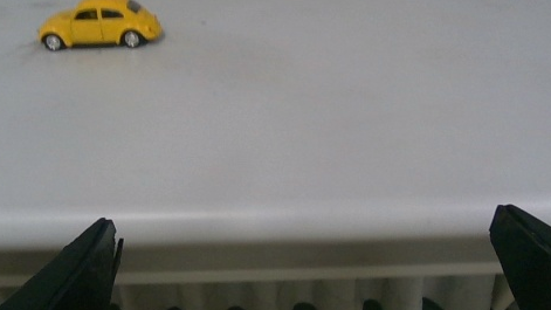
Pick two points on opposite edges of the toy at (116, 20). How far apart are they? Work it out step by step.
True size ≈ 11.1 cm
Endpoints: (44, 24), (157, 19)
Apparent size = √((157 − 44)² + (24 − 19)²) = 113 px
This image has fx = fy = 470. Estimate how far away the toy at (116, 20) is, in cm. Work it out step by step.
Depth = focal length × true size / apparent size = 470 × 11.1 / 113 = 46.2 cm
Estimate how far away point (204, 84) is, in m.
0.408
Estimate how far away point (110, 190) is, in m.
0.287
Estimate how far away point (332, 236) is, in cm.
26.3
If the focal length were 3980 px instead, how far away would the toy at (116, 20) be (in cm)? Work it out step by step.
Depth = focal length × true size / apparent size = 3980 × 11.1 / 113 = 391.0 cm
